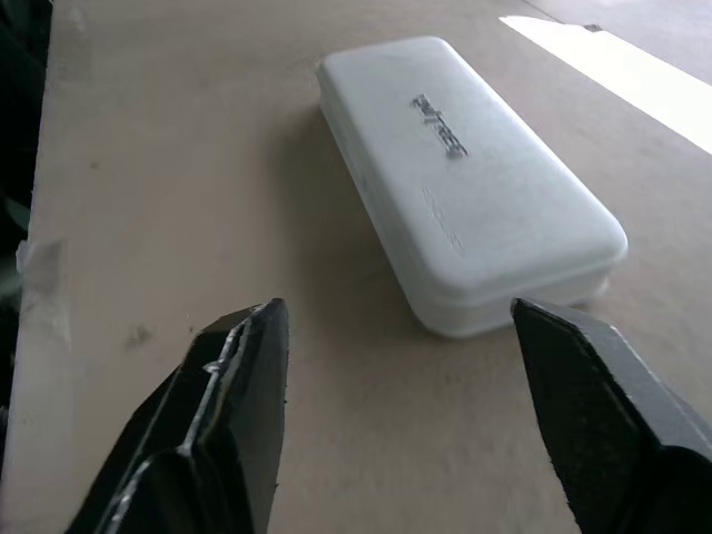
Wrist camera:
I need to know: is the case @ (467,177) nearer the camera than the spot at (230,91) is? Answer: Yep.
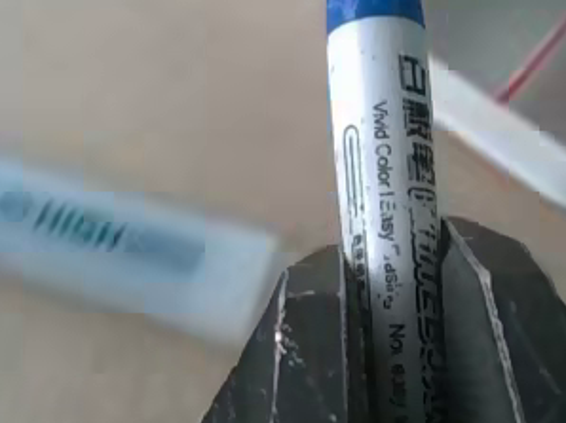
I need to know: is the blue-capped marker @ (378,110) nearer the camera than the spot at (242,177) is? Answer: Yep.
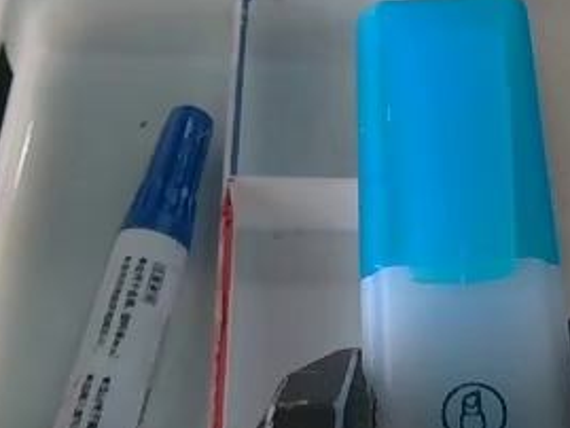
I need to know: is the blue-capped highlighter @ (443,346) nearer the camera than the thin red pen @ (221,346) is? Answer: Yep.
